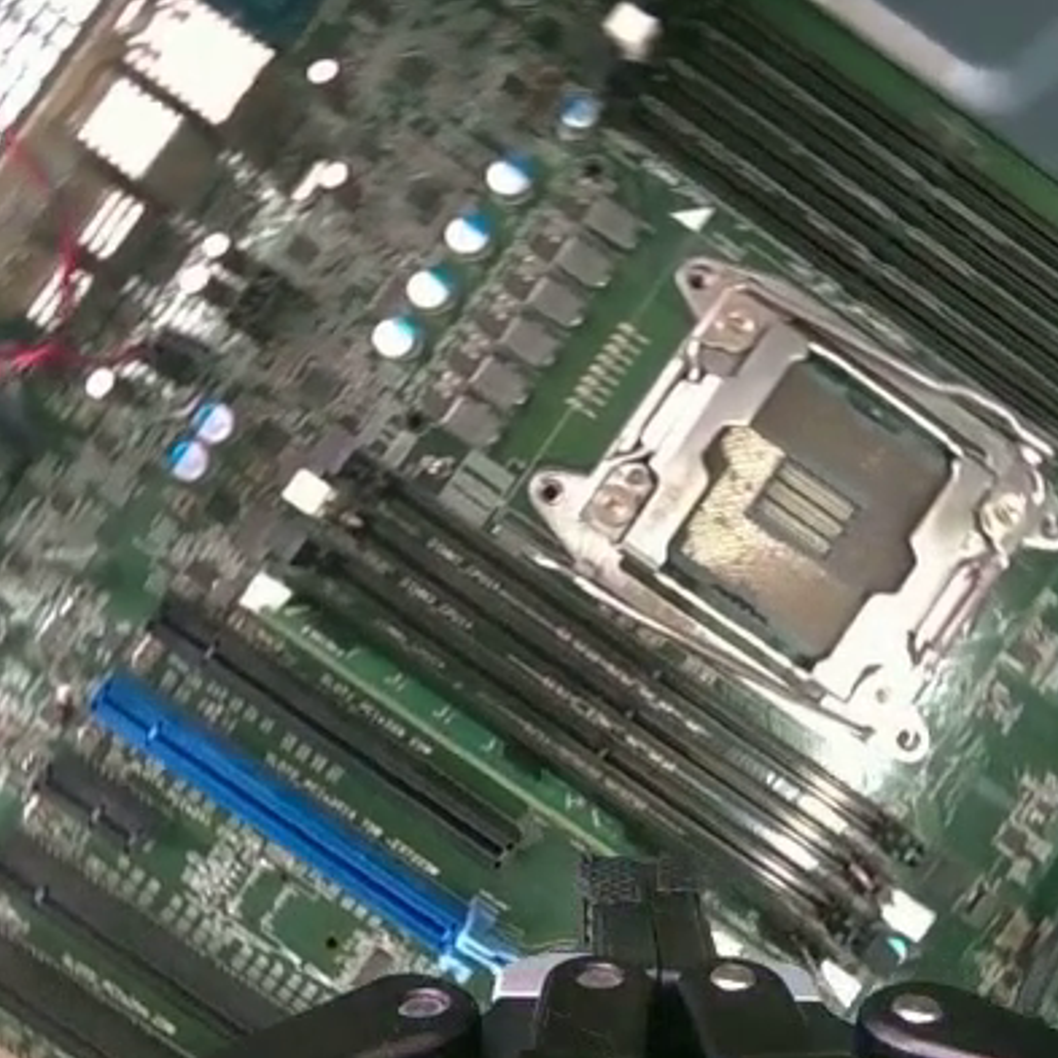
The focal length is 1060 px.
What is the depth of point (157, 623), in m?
0.218
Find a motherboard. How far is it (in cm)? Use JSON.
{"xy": [607, 434], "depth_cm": 23.1}
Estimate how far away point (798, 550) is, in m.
0.229
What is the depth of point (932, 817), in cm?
23.2
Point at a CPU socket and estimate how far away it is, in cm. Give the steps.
Position in the image: (811, 510)
Opposite edges: (639, 407), (978, 606)
Apparent size = √((978 − 639)² + (606 − 407)²) = 393 px
Actual size ≈ 8.5 cm
Distance from the camera = focal length × actual size ÷ apparent size = 1060 × 8.5 ÷ 393 = 22.9 cm
